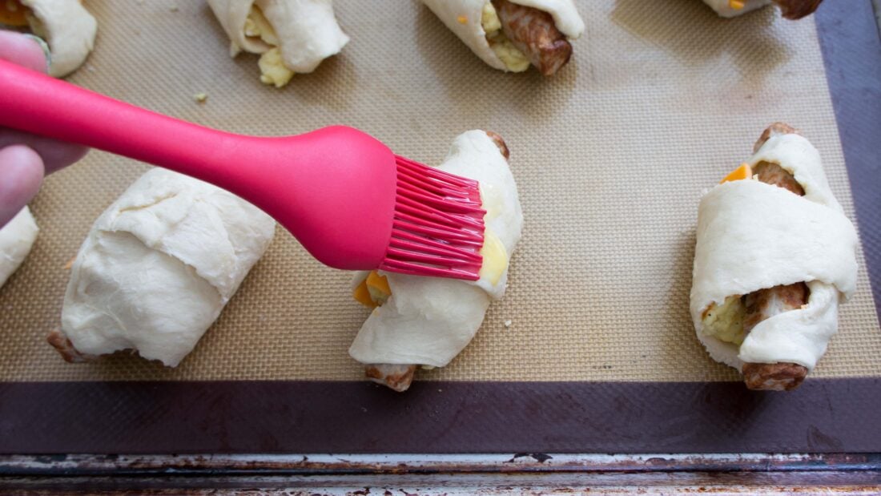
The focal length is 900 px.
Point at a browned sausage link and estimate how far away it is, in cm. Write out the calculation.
Position in the image: (773, 294)
Edges: (773, 389), (778, 122)
Apparent span = √((778 − 773)² + (389 − 122)²) = 267 px
Physical span ≈ 9.2 cm
Depth = focal length × physical span / apparent span = 900 × 9.2 / 267 = 31.0 cm
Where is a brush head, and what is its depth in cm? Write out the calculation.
Position in the image: (435, 223)
Edges: (423, 164), (446, 276)
Apparent span = √((446 − 423)² + (276 − 164)²) = 114 px
Physical span ≈ 3.9 cm
Depth = focal length × physical span / apparent span = 900 × 3.9 / 114 = 30.8 cm
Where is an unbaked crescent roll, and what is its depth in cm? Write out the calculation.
Position in the image: (773, 264)
Edges: (759, 388), (786, 126)
Apparent span = √((786 − 759)² + (388 − 126)²) = 263 px
Physical span ≈ 9.1 cm
Depth = focal length × physical span / apparent span = 900 × 9.1 / 263 = 31.1 cm
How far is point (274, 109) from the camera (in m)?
0.379
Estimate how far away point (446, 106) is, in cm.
37.7
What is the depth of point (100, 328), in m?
0.318
